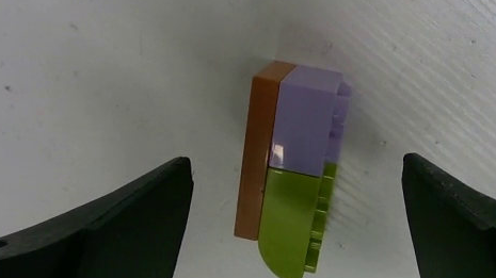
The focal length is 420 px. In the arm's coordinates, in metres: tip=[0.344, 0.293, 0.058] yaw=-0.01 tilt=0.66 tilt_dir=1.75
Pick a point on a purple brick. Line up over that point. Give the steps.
Purple brick: pixel (307, 93)
Going straight down, the gripper lands at: (296, 164)
Gap right in the picture: about 0.005 m
Gap up in the picture: about 0.026 m
Picture right, in the arm's axes = (cos(yaw), sin(yaw)) = (cos(-0.01), sin(-0.01)) = (1.000, -0.010)
Picture up, in the arm's axes = (-sin(yaw), cos(yaw)) = (0.010, 1.000)
Move = gap right * picture right + gap up * picture up = 0.005 * (1.000, -0.010) + 0.026 * (0.010, 1.000) = (0.005, 0.026) m
Goal = tip + move = (0.344, 0.293) + (0.005, 0.026) = (0.349, 0.319) m
Distance to move = sqrt(0.005^2 + 0.026^2) = 0.026 m
Lined up before the move (within 0.02 m)? 0.026 >= 0.02, so no
